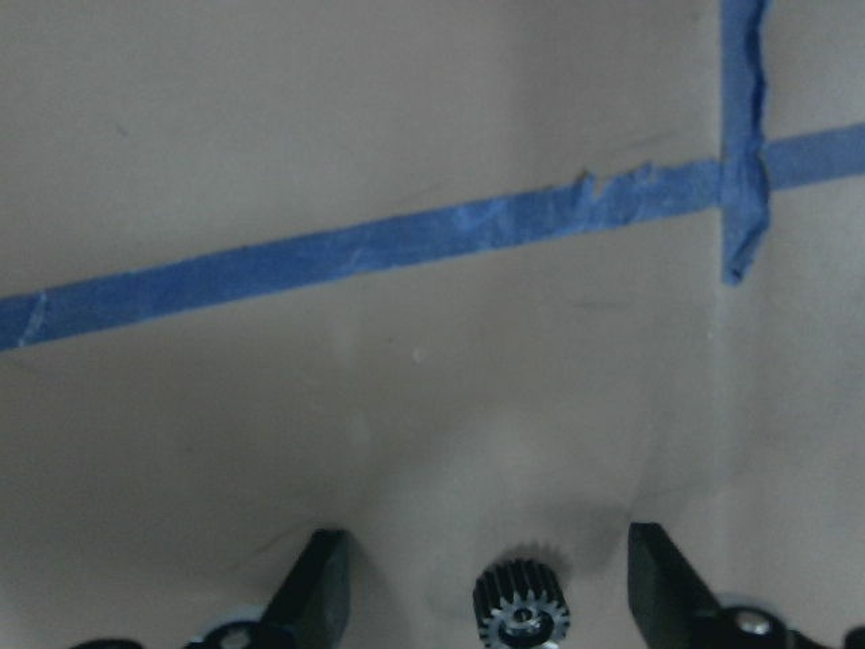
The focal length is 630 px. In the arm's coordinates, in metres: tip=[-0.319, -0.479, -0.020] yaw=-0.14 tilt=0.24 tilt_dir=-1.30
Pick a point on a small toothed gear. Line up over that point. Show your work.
Small toothed gear: at (521, 609)
Where the gripper would land: (484, 551)
Error right in the picture ≈ 0.007 m
Error up in the picture ≈ -0.004 m
Picture right, in the arm's axes = (cos(yaw), sin(yaw)) = (cos(-0.14), sin(-0.14)) = (0.990, -0.140)
Picture up, in the arm's axes = (-sin(yaw), cos(yaw)) = (0.140, 0.990)
Move = error right × picture right + error up × picture up = 0.007 × (0.990, -0.140) + (-0.004) × (0.140, 0.990) = (0.006, -0.005) m
New position = tip + move = (-0.319, -0.479) + (0.006, -0.005) = (-0.313, -0.484) m
Distance to move = √(0.006² + (-0.005)²) = 0.008 m
Lined up before moving (within 0.02 m)? 0.008 < 0.02, so yes
